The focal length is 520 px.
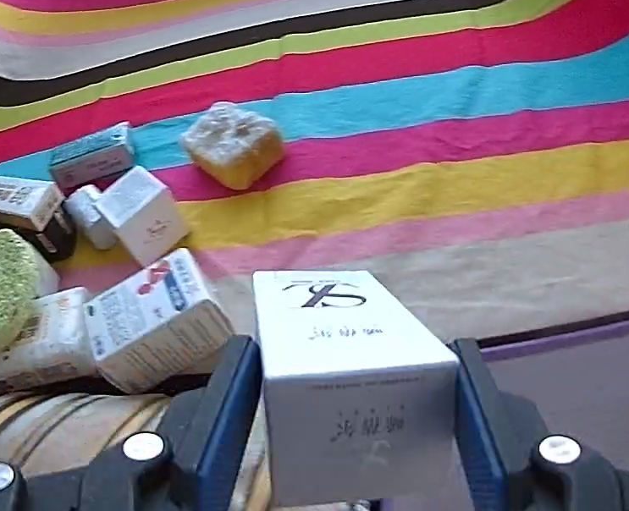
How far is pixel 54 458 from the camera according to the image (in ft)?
0.617

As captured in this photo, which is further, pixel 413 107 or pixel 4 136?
pixel 4 136

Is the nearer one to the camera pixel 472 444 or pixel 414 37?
pixel 472 444

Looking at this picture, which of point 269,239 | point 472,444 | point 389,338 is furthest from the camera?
point 269,239

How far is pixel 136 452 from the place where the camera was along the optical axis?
79mm

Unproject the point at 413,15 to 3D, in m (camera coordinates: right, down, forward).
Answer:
(0.092, -0.228, 0.452)

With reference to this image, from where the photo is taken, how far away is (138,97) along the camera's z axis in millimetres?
461

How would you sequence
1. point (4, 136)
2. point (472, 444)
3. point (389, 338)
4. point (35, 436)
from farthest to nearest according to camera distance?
point (4, 136) > point (35, 436) > point (389, 338) > point (472, 444)

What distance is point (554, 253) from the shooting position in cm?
25.8

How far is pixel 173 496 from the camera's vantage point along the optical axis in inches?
2.96

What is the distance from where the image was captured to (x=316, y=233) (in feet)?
0.996

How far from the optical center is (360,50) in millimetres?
425

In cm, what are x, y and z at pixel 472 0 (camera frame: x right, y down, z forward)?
(15.3, -24.9, 44.8)

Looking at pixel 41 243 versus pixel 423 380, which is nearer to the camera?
pixel 423 380

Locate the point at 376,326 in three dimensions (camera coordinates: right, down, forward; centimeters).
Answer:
(1.5, 1.8, 12.6)

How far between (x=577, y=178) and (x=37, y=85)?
1.904 ft

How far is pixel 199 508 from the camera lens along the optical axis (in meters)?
0.073

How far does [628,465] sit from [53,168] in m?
0.442

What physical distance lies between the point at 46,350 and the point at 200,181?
0.525ft

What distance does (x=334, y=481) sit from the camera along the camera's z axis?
10.8 cm

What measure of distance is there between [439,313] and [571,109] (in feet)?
0.622

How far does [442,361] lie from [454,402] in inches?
0.41

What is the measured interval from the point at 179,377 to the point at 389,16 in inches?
14.95
